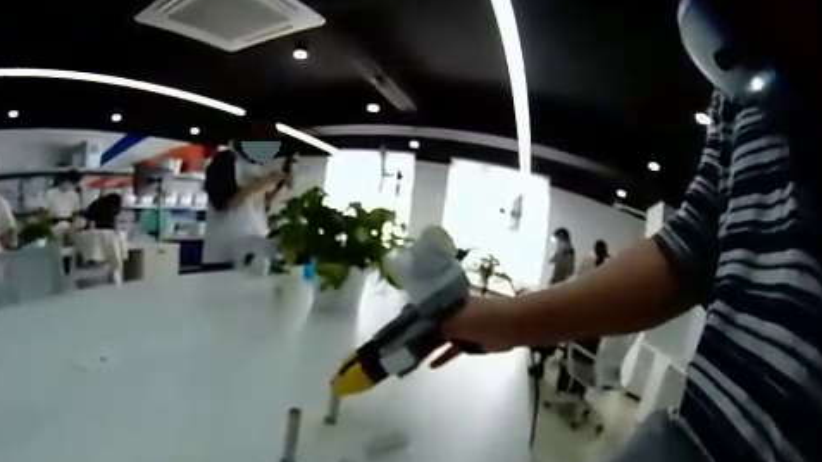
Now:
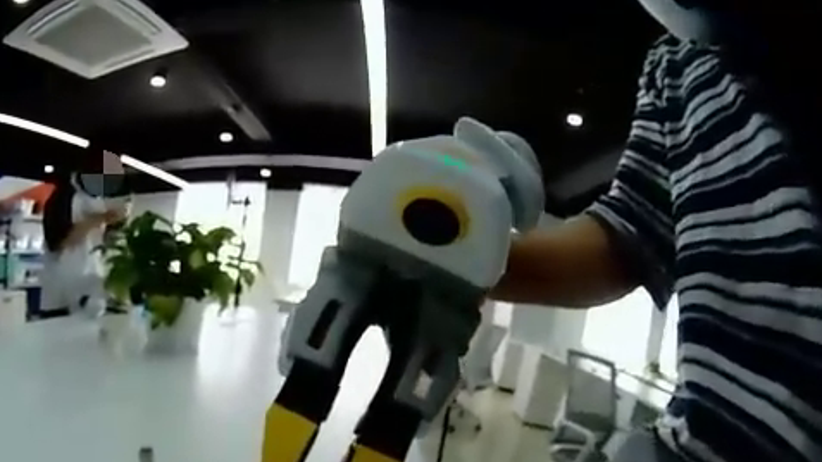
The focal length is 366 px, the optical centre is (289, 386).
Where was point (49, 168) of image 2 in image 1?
[194, 130]
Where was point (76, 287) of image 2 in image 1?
[240, 244]
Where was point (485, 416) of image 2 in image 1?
[609, 418]
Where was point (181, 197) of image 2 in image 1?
[331, 162]
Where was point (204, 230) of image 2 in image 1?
[367, 208]
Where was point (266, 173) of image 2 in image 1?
[414, 144]
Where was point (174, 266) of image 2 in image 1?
[341, 238]
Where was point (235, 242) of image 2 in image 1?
[396, 222]
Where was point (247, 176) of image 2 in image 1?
[396, 146]
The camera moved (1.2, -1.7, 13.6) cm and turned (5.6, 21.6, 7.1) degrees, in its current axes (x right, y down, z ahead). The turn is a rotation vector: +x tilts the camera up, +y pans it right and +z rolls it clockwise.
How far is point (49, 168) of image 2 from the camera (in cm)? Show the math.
Match in image 1: (194, 130)
Lens distortion: too large to triangulate
Depth ≈ 382.1 cm
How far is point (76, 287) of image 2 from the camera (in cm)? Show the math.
Match in image 1: (240, 244)
Lens distortion: too large to triangulate
Depth ≈ 129.3 cm
